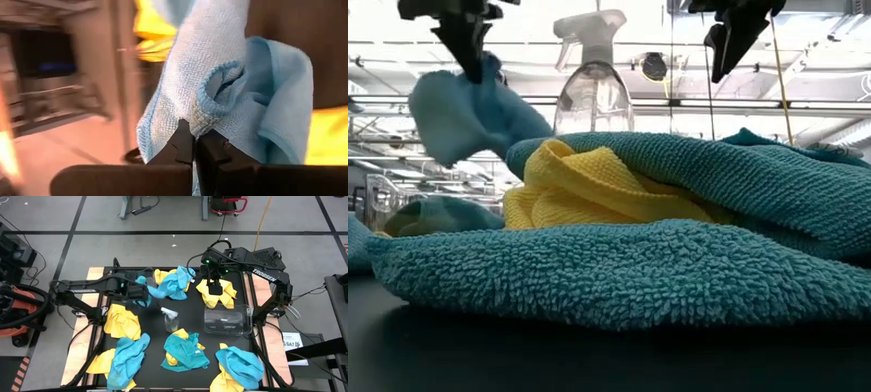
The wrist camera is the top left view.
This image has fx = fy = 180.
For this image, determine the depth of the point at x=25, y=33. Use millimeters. I'd say 1860 mm.
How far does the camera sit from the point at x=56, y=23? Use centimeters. That's 217.3 cm.
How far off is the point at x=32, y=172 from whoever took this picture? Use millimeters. Around 3026 mm.
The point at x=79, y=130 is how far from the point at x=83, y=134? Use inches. It's about 3.4 in.
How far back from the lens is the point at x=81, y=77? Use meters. Close to 2.206 m.
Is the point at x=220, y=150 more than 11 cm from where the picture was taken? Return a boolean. false
